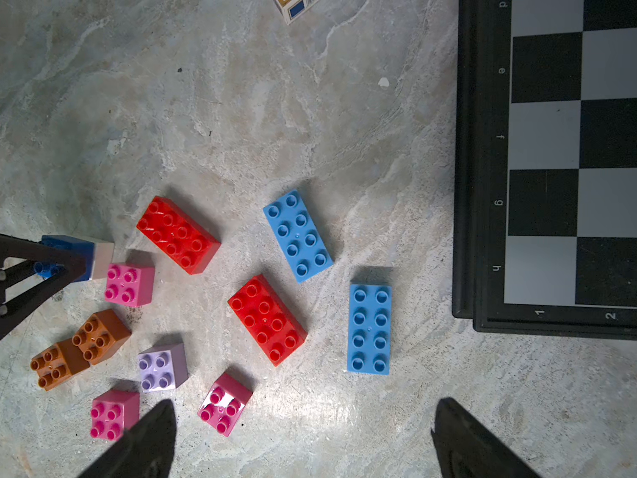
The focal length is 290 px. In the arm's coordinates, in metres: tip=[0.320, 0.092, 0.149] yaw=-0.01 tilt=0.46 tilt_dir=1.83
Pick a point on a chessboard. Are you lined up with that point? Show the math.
Chessboard: pixel (590, 153)
Going straight down, the gripper lands at: (324, 312)
Gap right in the picture ≈ 0.162 m
Gap up in the picture ≈ 0.106 m
Picture right, in the arm's axes = (cos(yaw), sin(yaw)) = (cos(-0.01), sin(-0.01)) = (1.000, -0.010)
Picture up, in the arm's axes = (-sin(yaw), cos(yaw)) = (0.010, 1.000)
Move = gap right · picture right + gap up · picture up = 0.162 · (1.000, -0.010) + 0.106 · (0.010, 1.000) = (0.163, 0.104) m
Goal = tip + move = (0.320, 0.092) + (0.163, 0.104) = (0.483, 0.196) m
Distance to move = √(0.163² + 0.104²) = 0.193 m
Lined up (within 0.02 m)? 0.193 ≥ 0.02, so no
